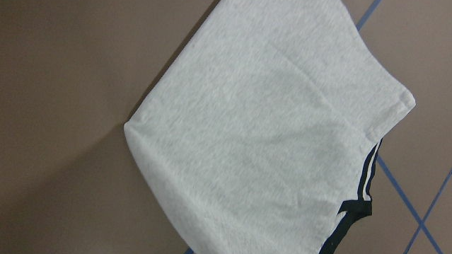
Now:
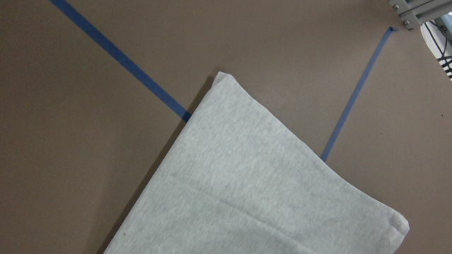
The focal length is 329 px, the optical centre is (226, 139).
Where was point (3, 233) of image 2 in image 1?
[100, 18]
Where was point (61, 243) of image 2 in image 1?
[144, 40]
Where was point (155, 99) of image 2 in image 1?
out of view
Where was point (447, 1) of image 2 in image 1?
out of view
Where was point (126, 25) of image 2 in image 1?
out of view
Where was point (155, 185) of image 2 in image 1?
[220, 11]
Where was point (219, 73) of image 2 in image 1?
out of view
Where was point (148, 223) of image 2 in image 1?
[211, 43]
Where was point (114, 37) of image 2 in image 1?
out of view
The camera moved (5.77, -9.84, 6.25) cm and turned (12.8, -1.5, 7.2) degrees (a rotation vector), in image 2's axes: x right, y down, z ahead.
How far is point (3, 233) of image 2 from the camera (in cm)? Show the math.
Match in image 1: (100, 18)
Lens distortion: small
With the camera's turn undone = (100, 18) rotated by (-12.8, 1.5, -7.2) degrees = (107, 112)
Disparity in y = 112 - 233 = -121 px
Pixels from centre = 112 - 139 = -27 px
Depth = (focal length * move down - pixels from centre * move ahead) / disparity = (329 * (-9.84) - (-27) * 6.25) / (-121) = (-3237.36 - (-168.75)) / (-121) = -3068.61 / (-121) = 25.4 cm
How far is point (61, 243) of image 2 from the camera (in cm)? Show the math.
Match in image 1: (144, 40)
Lens distortion: small
With the camera's turn undone = (144, 40) rotated by (-12.8, 1.5, -7.2) degrees = (149, 126)
Disparity in y = 126 - 243 = -117 px
Pixels from centre = 126 - 139 = -13 px
Depth = (focal length * move down - pixels from centre * move ahead) / disparity = (329 * (-9.84) - (-13) * 6.25) / (-117) = (-3237.36 - (-81.25)) / (-117) = -3156.11 / (-117) = 27.0 cm
